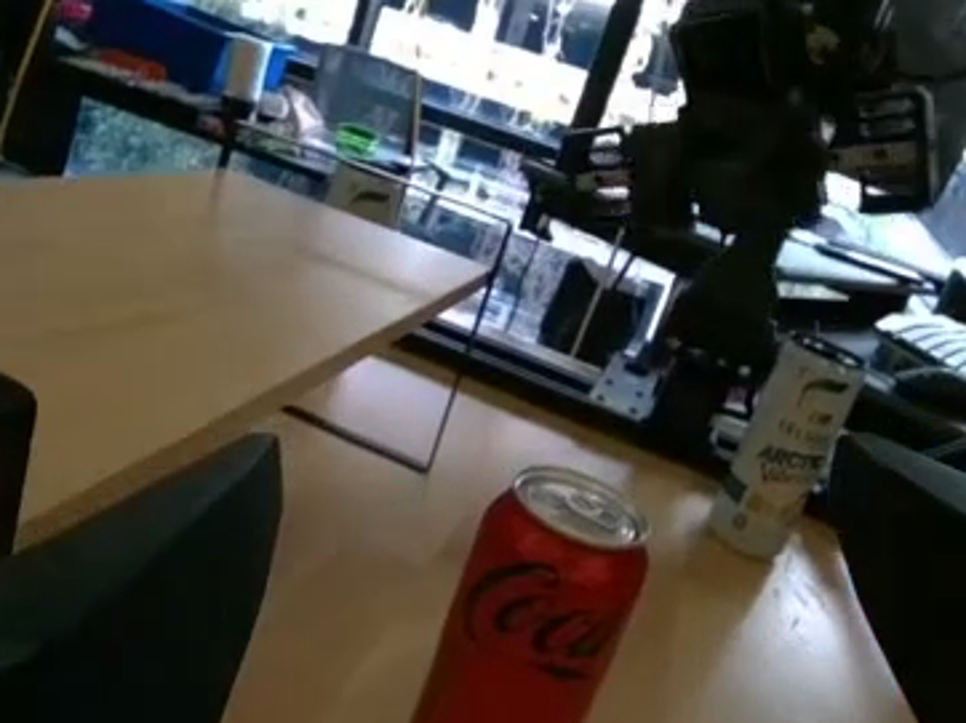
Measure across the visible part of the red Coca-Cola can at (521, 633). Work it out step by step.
Actual size ≈ 6.0 cm
Edge pixels: (452, 609), (608, 664)
Apparent size = √((608 - 452)² + (664 - 609)²) = 165 px
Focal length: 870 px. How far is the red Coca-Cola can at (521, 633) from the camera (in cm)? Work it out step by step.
Distance from the camera = focal length × actual size / apparent size = 870 × 6.0 / 165 = 31.6 cm
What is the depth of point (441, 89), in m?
3.491
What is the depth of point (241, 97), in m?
2.292
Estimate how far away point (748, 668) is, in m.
0.479
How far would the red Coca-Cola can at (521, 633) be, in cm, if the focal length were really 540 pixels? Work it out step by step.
Distance from the camera = focal length × actual size / apparent size = 540 × 6.0 / 165 = 19.6 cm
